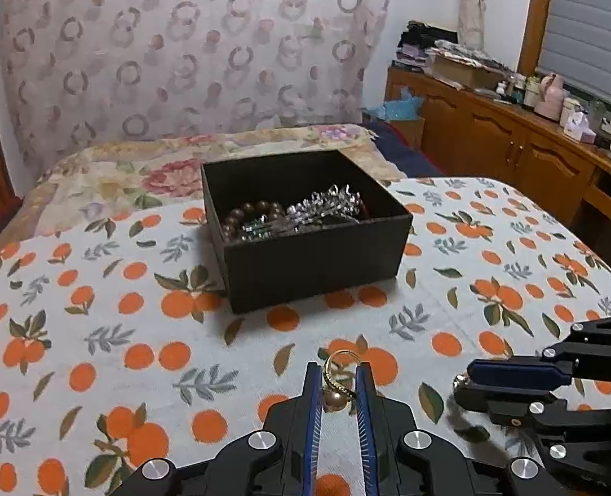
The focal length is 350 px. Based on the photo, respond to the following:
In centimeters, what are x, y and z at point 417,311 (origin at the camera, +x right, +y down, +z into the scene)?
(7.9, 4.4, 23.4)

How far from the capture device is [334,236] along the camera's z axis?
0.704ft

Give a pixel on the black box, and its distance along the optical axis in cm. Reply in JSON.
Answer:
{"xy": [317, 264], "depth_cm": 22.3}

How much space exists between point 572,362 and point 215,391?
198mm

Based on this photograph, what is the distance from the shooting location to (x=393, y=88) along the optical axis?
2087 millimetres

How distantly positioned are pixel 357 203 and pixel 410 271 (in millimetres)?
70

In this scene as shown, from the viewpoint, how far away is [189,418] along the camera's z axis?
0.163m

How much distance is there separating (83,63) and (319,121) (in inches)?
59.81

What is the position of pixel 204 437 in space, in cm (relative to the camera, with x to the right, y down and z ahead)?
(-5.4, 9.5, 15.4)

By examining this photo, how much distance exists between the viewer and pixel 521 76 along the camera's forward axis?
58.41 inches

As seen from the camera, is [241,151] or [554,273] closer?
[554,273]

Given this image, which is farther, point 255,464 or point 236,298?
point 236,298

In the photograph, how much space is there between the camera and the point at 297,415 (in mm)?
89

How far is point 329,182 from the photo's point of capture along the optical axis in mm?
330

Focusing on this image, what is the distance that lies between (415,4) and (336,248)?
2.393 m

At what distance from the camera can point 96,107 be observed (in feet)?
5.274

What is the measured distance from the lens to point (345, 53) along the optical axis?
1.912m

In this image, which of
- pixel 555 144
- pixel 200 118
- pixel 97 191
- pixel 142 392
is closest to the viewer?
pixel 142 392
